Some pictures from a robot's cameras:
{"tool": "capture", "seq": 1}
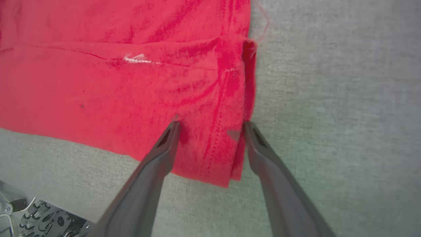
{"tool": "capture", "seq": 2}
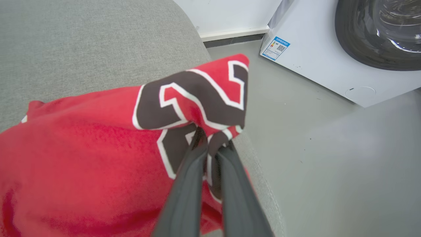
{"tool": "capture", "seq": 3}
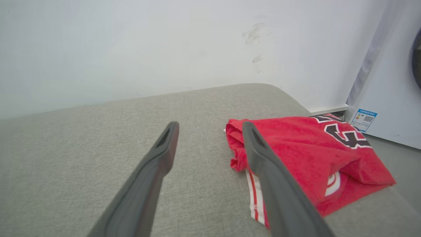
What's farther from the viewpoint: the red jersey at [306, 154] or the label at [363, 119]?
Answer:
the label
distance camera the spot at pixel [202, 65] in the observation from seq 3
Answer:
60.0 cm
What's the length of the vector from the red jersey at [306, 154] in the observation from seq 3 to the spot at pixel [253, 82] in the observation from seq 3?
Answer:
51.8 cm
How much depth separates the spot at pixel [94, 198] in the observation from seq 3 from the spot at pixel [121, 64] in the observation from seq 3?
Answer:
35.3 cm
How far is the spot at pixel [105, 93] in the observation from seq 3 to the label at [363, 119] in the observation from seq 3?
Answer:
110.2 cm
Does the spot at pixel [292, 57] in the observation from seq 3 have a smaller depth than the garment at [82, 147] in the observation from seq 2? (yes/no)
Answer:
no
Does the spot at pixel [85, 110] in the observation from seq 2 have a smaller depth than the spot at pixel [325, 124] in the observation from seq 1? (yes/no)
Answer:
no
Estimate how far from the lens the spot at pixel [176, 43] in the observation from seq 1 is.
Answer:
11.0 cm
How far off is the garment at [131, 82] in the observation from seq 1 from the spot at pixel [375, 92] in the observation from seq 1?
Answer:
15.7 cm
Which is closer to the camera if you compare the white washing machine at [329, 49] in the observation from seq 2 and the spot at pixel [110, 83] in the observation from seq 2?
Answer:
the spot at pixel [110, 83] in the observation from seq 2
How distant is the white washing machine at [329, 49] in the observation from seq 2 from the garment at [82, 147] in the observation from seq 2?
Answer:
82.6 cm
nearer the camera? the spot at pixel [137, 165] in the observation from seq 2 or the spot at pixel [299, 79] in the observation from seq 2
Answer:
the spot at pixel [137, 165] in the observation from seq 2
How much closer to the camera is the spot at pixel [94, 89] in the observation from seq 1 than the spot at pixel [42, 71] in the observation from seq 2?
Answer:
4.1 cm
